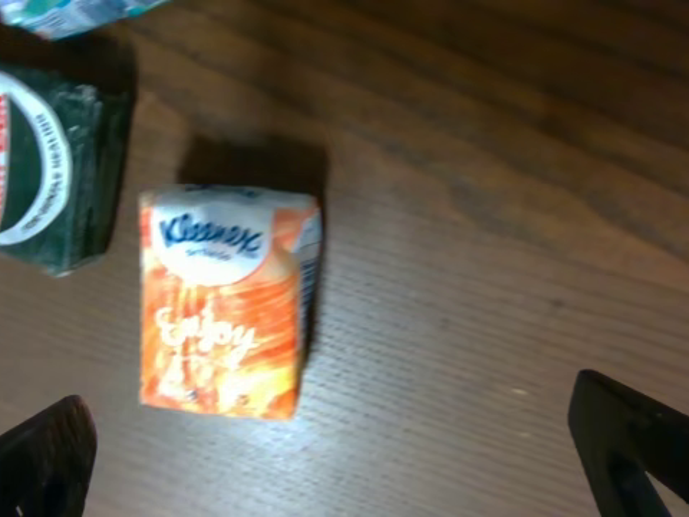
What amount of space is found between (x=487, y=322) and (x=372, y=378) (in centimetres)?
4.7

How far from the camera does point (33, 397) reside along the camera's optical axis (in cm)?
19.1

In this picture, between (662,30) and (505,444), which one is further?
(505,444)

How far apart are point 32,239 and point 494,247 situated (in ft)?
0.51

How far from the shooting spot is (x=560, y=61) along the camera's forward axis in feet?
0.48

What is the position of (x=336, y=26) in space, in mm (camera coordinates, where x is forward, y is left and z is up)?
(148, 3, 74)

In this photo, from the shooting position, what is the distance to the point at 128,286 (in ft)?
0.57

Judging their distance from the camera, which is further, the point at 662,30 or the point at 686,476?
the point at 662,30

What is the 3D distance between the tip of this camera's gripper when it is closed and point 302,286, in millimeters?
61

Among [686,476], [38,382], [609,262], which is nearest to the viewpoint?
[686,476]

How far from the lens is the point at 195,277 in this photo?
13.6 cm

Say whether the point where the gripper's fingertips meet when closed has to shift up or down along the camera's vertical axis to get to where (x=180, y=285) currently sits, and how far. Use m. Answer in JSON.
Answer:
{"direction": "up", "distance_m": 0.026}

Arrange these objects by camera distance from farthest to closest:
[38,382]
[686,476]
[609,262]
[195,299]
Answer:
[38,382] > [609,262] > [195,299] > [686,476]

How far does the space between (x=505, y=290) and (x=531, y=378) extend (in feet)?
0.12

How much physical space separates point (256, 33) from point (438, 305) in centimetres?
11.1

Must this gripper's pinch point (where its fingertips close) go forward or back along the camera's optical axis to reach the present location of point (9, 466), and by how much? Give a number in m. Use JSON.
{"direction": "back", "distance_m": 0.030}

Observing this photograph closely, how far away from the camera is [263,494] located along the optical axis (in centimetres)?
19.4

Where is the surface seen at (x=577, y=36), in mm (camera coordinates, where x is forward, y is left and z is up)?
(144, -71, 68)

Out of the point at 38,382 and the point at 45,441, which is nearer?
the point at 45,441

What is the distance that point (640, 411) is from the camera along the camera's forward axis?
0.253 feet

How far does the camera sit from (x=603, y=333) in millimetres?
166

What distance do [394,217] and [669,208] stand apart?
88 mm

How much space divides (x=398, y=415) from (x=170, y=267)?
10.2 cm

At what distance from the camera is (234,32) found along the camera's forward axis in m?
0.15

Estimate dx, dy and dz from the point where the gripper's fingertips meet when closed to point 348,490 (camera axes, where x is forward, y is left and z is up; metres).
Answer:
(0.095, -0.007, -0.060)

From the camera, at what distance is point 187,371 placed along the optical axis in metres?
0.15

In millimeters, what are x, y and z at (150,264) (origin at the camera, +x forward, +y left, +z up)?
(138, 59, -2)
